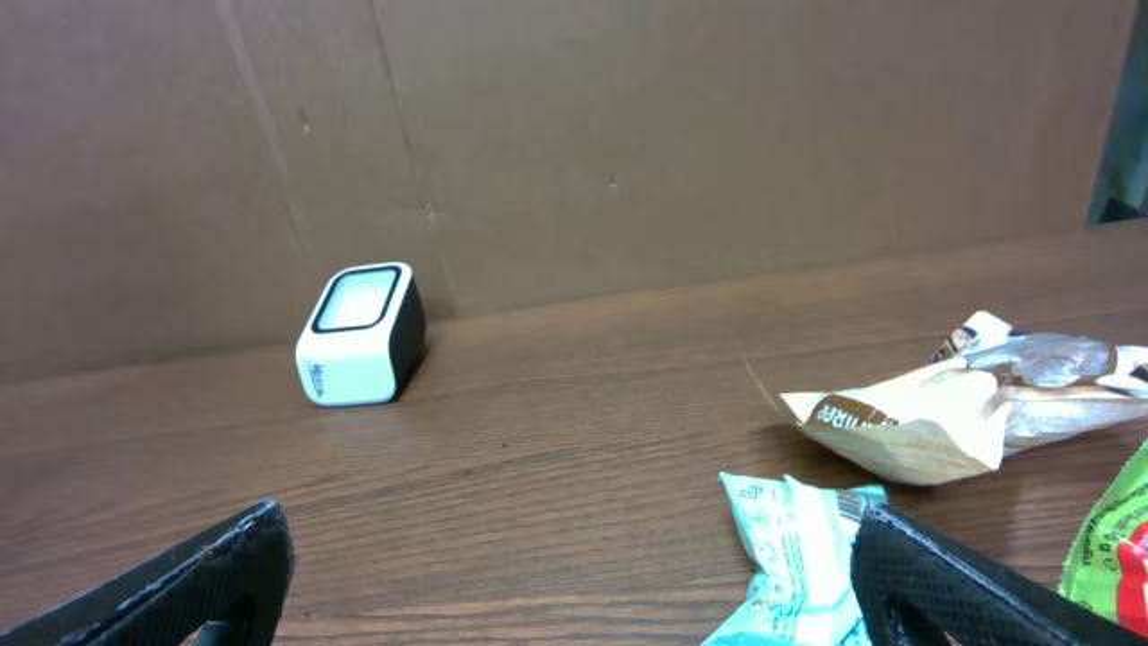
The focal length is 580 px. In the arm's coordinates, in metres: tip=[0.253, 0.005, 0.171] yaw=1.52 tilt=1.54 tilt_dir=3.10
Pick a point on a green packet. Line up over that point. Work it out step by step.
Green packet: pixel (1105, 566)
Going straight down, the gripper lands: below the image
Error right in the image ≈ 0.173 m
Error up in the image ≈ 0.079 m
Image right, in the arm's axes = (cos(yaw), sin(yaw)) = (cos(1.52), sin(1.52)) = (0.051, 0.999)
Image up, in the arm's axes = (-sin(yaw), cos(yaw)) = (-0.999, 0.051)
Move = error right * image right + error up * image up = 0.173 * (0.051, 0.999) + 0.079 * (-0.999, 0.051) = (-0.070, 0.177) m
Goal = tip + move = (0.253, 0.005) + (-0.070, 0.177) = (0.183, 0.182) m
Length of the move = sqrt((-0.070)^2 + 0.177^2) = 0.190 m
Lined up to begin with (within 0.02 m)? 0.190 >= 0.02, so no
